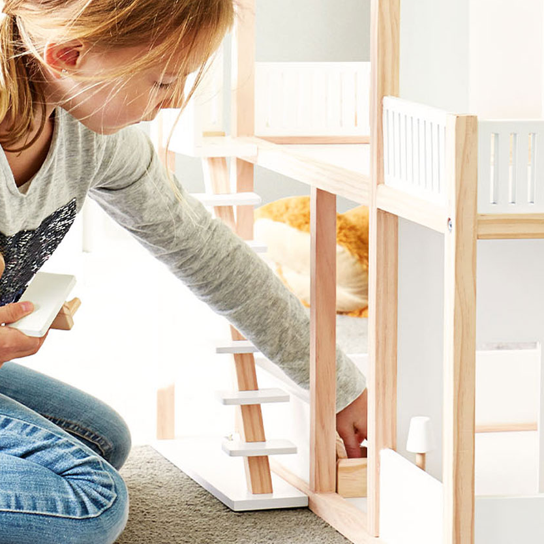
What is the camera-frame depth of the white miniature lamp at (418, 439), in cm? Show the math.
Edge pixels: (425, 416), (418, 467)
Physical span across the line of sight ≈ 4.2 cm
Apparent span = √((425 − 418)² + (467 − 416)²) = 51 px
Focal length ≈ 2830 px
Depth = focal length × physical span ÷ apparent span = 2830 × 4.2 ÷ 51 = 233.1 cm
